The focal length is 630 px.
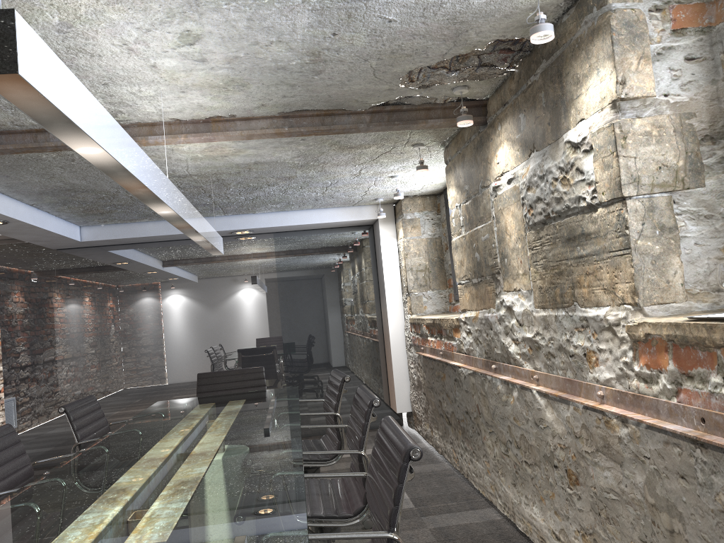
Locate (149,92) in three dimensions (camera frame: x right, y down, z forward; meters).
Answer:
(-0.88, -0.74, 2.59)

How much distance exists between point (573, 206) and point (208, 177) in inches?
105

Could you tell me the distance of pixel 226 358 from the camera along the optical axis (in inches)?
239

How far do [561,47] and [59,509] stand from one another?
2.19 meters

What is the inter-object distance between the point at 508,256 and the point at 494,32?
1057 mm

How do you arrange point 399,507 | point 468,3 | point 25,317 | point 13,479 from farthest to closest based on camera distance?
point 25,317 → point 13,479 → point 468,3 → point 399,507

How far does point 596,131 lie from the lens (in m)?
2.02

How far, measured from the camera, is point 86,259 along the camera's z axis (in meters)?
5.98

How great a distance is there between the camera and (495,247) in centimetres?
312

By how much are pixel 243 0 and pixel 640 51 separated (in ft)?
4.02

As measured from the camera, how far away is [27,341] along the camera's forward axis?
19.3 ft

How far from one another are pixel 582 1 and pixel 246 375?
3.29 metres

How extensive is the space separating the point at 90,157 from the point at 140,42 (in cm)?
72

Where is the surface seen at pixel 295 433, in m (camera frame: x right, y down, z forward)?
(-0.27, 0.65, 2.51)

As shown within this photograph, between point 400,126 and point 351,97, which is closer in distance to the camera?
point 351,97

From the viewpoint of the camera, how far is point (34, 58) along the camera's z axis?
113 cm

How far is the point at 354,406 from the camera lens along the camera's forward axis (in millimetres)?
2780

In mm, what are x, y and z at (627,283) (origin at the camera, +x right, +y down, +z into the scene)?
(822, 36, 1942)

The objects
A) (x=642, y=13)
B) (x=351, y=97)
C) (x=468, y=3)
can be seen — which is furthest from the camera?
(x=351, y=97)

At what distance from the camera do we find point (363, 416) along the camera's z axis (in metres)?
2.46

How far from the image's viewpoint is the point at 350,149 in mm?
3807

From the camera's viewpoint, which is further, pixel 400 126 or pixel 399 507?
pixel 400 126

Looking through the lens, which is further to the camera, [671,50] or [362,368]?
[362,368]
